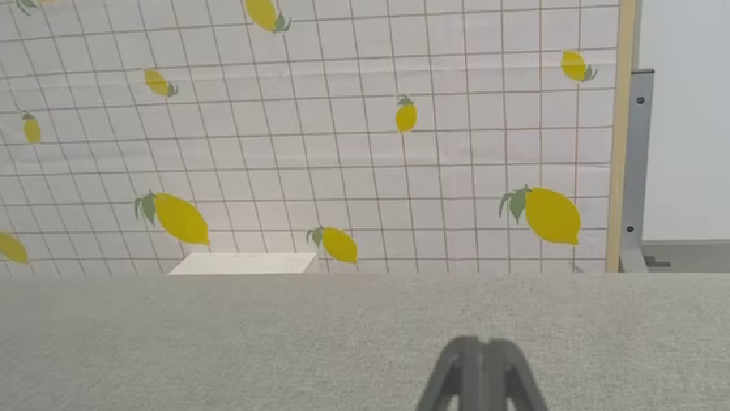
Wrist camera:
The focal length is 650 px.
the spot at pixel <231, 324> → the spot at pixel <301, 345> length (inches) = 2.5
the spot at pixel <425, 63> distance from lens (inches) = 35.5
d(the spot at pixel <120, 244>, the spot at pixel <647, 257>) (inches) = 36.4
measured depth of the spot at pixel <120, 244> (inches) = 45.6
